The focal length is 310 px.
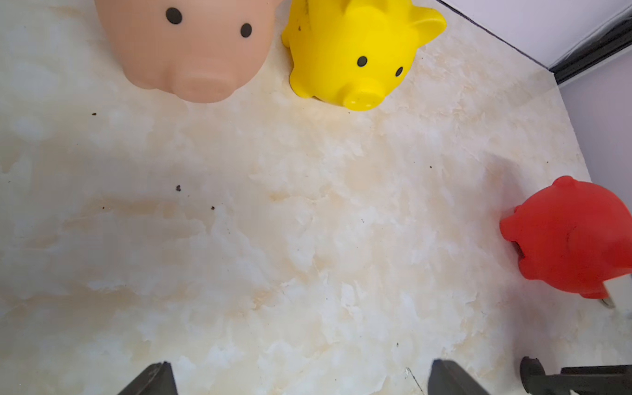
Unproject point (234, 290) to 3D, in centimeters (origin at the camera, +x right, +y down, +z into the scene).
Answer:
(-5.4, 5.8, 20.3)

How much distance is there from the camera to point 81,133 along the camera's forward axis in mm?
184

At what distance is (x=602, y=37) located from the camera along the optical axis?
0.670 meters

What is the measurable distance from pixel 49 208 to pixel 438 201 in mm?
335

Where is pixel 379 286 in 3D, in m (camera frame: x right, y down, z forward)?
(0.054, 0.071, 0.269)

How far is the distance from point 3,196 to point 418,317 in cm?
30.2

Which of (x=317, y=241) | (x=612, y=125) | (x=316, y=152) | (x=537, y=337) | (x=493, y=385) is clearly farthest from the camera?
(x=612, y=125)

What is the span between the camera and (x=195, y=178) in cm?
21.3

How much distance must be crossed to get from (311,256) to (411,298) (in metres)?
0.107

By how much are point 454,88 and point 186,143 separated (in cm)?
37.8

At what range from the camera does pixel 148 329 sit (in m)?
0.171

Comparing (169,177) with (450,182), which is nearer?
(169,177)

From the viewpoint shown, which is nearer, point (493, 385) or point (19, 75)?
point (19, 75)

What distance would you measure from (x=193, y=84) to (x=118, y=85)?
7.3cm

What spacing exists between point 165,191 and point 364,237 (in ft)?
0.542

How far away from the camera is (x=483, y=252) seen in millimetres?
362

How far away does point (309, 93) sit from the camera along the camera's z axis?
0.279m

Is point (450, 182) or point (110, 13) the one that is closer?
point (110, 13)

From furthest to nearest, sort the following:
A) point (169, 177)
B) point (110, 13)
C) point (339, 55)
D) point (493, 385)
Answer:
point (493, 385) > point (339, 55) > point (169, 177) > point (110, 13)

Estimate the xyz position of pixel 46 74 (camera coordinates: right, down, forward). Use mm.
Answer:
(-166, -70, 183)

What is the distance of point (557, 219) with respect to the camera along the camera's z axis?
1.064 feet

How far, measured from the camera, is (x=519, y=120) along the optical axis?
523 millimetres

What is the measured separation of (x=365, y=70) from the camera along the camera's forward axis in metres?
0.233
